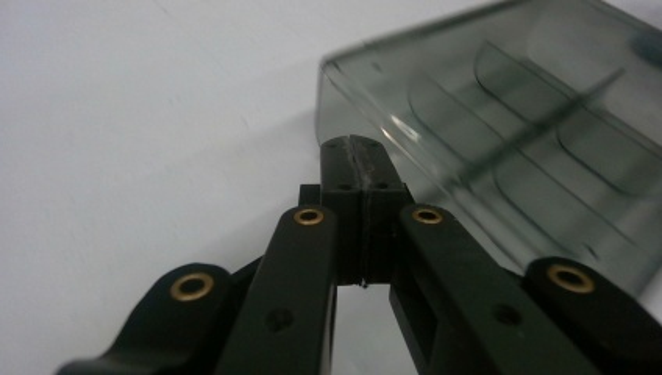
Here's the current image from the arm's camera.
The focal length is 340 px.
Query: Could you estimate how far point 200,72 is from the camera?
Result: ~19.2cm.
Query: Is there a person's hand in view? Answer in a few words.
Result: No, no hand is visible.
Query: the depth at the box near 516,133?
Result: ~19.4cm.
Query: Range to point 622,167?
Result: ~18.8cm.
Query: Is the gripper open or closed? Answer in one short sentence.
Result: The gripper is closed.
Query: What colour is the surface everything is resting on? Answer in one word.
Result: White
